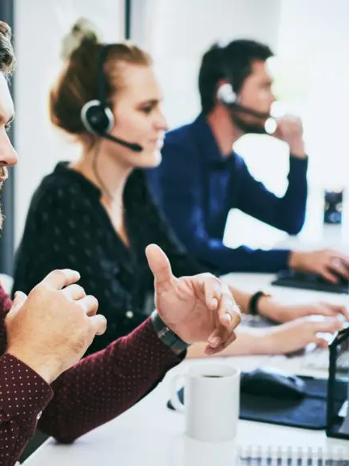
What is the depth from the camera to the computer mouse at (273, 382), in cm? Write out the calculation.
Edges: (240, 379), (305, 388)
Actual span parallel to the image plane ~ 10.9 cm
Span in the image = sqrt((305 - 240)**2 + (388 - 379)**2) = 66 px
Focal length ~ 750 px
Depth = focal length * actual span / span in the image = 750 * 10.9 / 66 = 123.9 cm
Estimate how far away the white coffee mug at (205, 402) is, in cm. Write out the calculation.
Edges: (208, 362), (208, 442)
Actual span parallel to the image plane ~ 11.2 cm
Span in the image = 442 - 362 = 80 px
Depth = focal length * actual span / span in the image = 750 * 11.2 / 80 = 105.0 cm
